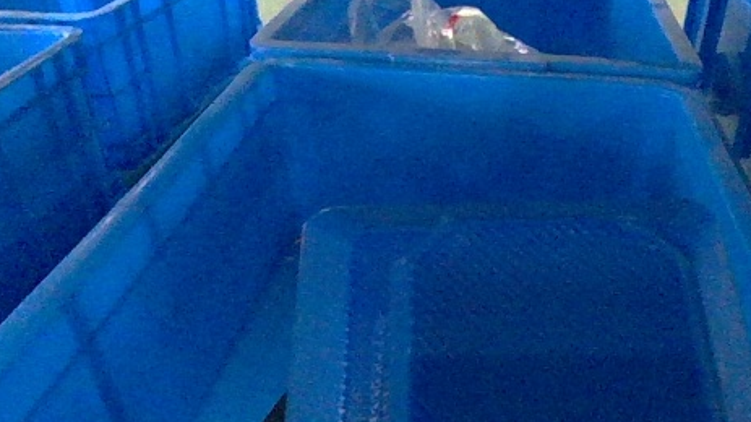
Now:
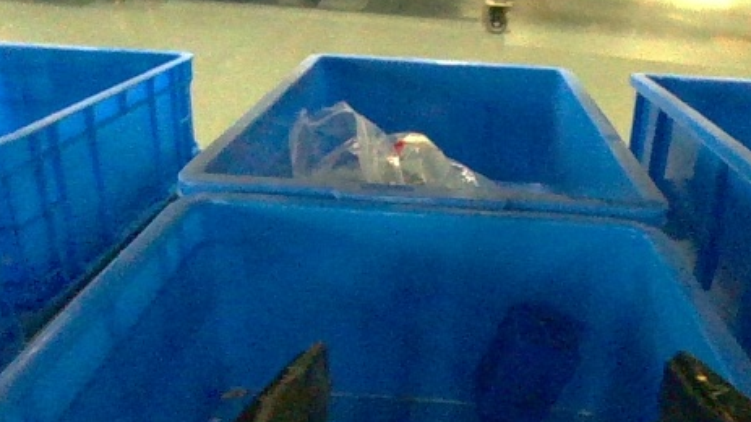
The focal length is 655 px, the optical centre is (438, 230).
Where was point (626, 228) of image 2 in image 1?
[659, 88]
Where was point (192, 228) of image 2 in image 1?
[265, 88]
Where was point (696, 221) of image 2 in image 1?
[744, 91]
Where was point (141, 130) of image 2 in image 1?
[211, 7]
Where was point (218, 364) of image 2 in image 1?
[291, 212]
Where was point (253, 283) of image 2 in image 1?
[319, 140]
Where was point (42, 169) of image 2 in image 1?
[129, 42]
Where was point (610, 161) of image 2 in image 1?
[653, 27]
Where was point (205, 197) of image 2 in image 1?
[275, 61]
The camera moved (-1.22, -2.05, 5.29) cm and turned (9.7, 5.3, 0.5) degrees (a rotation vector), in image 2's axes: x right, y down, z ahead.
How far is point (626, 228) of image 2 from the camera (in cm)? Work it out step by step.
Match in image 1: (659, 88)
Lens distortion: small
Without the rotation = (659, 88) rotated by (-9.7, -5.3, -0.5) degrees = (589, 202)
Parallax in x = 589 - 626 = -37 px
Pixels from centre = 589 - 438 = 151 px
Depth = (focal length * move right - pixels from centre * move ahead) / parallax = (655 * (-1.22) - 151 * 5.29) / (-37) = (-799.1 - 798.79) / (-37) = -1597.89 / (-37) = 43.2 cm
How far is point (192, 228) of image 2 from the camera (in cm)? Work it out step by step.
Match in image 1: (265, 88)
Lens distortion: small
Without the rotation = (265, 88) rotated by (-9.7, -5.3, -0.5) degrees = (202, 200)
Parallax in y = 200 - 228 = -28 px
Pixels from centre = 200 - 230 = -30 px
Depth = (focal length * move down - pixels from centre * move ahead) / parallax = (655 * (-2.05) - (-30) * 5.29) / (-28) = (-1342.75 - (-158.7)) / (-28) = -1184.05 / (-28) = 42.3 cm
